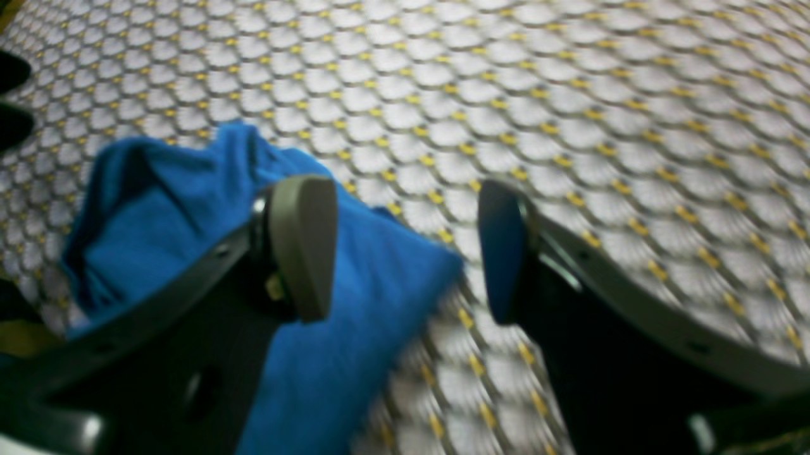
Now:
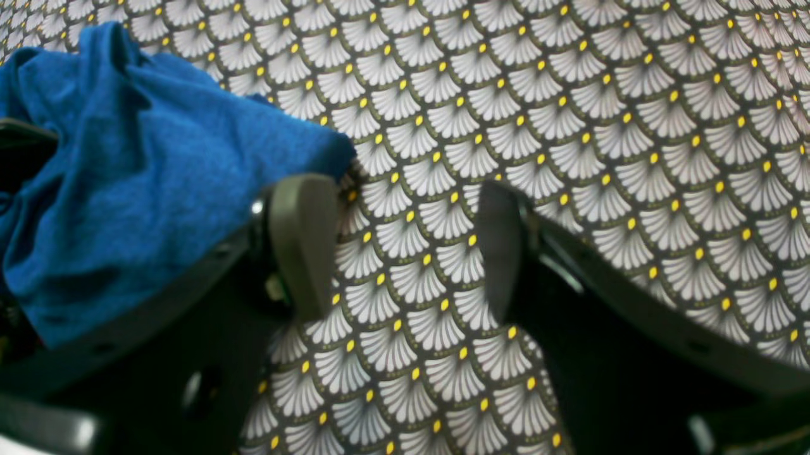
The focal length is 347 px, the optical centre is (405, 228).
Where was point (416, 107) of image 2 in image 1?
hidden
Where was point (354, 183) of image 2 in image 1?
[469, 305]
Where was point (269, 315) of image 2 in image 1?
on the gripper
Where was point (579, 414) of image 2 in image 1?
on the gripper
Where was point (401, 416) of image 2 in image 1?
out of view
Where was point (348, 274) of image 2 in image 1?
[454, 404]
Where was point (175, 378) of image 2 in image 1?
on the gripper
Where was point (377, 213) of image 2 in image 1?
[491, 343]
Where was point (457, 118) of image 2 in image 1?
hidden
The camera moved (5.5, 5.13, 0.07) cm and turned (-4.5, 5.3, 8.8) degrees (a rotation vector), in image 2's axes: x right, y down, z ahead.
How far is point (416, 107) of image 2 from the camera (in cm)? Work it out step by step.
Match in image 1: hidden, so can't triangulate
Depth by eye ~ 21.4 cm
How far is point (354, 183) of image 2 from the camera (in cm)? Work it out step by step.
Match in image 1: (469, 305)
Lens distortion: small
Corrected for the turn = (469, 305) rotated by (4.5, -5.3, -8.8) degrees = (444, 268)
Disparity in x = 444 - 354 = 90 px
Pixels from centre = 444 - 405 = 39 px
Depth = (focal length * move right - pixels from centre * move ahead) / disparity = (347 * 5.5 - 39 * 0.07) / 90 = (1908.5 - 2.73) / 90 = 1905.77 / 90 = 21.2 cm
